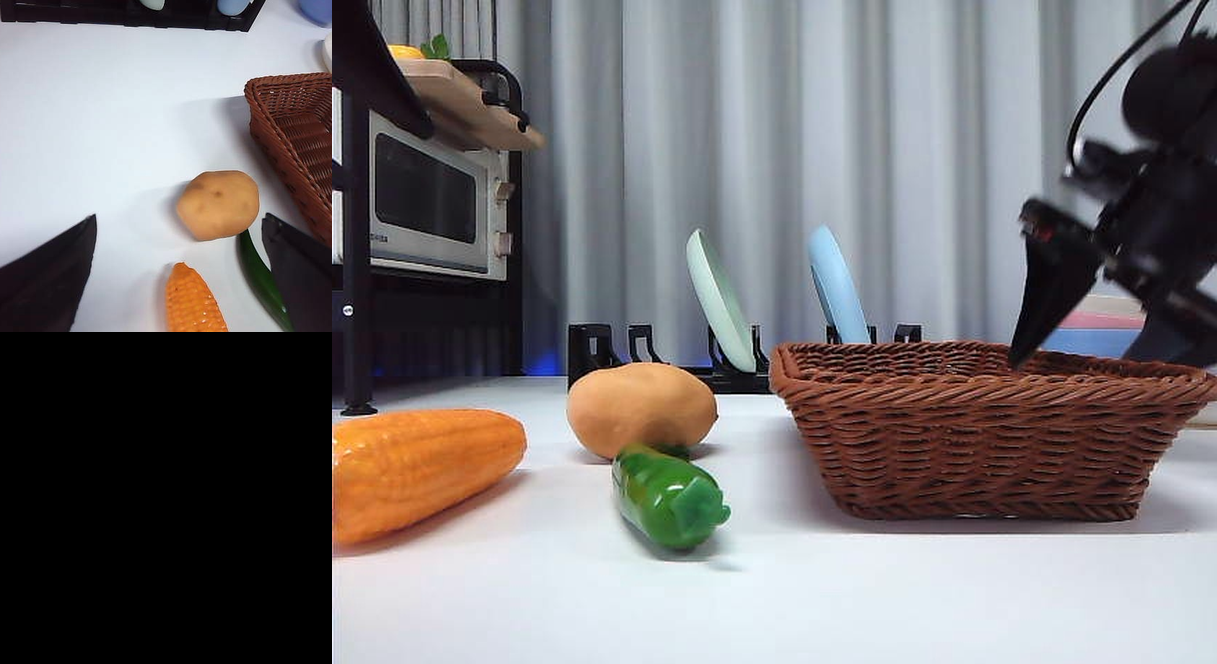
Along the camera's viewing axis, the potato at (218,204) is 29.2 cm out.
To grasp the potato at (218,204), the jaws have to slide right.
